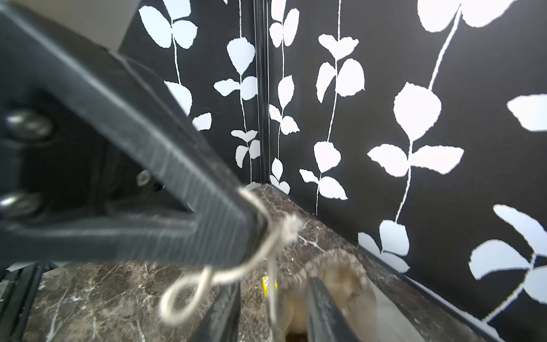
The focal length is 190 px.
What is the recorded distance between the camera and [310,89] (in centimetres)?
57.5

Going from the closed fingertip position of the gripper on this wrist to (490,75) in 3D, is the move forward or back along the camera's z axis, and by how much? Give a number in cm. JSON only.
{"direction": "forward", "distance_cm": 20.2}

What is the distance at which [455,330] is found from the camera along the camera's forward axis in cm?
37.4

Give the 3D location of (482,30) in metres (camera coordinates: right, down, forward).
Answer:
(0.322, -0.207, 0.291)

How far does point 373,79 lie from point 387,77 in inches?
1.14

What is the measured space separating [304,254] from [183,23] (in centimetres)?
68.7

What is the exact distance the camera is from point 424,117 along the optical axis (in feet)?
1.24

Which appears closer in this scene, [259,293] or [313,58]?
[259,293]

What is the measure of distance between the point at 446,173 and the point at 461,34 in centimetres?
22.1

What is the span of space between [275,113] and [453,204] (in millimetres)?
565

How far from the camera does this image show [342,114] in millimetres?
514

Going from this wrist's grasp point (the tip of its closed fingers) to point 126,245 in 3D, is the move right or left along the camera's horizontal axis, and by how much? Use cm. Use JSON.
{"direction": "left", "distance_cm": 4.2}

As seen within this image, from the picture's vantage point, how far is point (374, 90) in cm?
43.5

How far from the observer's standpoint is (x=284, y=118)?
0.70 metres

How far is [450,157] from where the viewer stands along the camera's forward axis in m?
0.36

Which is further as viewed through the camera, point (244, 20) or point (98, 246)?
point (244, 20)

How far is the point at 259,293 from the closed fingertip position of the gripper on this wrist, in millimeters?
399

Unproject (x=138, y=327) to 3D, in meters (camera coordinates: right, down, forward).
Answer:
(-0.264, 0.282, 0.381)

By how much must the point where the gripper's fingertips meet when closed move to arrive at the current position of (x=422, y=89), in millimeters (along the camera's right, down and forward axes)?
(290, -206, 272)

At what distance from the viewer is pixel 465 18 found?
11.84 inches

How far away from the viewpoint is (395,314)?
305mm

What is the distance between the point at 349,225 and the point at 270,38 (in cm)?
63.2

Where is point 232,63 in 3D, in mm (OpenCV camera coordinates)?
(-131, -352, 646)

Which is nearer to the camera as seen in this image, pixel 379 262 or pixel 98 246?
pixel 98 246

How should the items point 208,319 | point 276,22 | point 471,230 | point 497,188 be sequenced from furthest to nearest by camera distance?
point 276,22 > point 471,230 > point 497,188 > point 208,319

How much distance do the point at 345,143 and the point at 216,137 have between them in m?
0.44

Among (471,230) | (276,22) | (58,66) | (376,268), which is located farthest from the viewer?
(276,22)
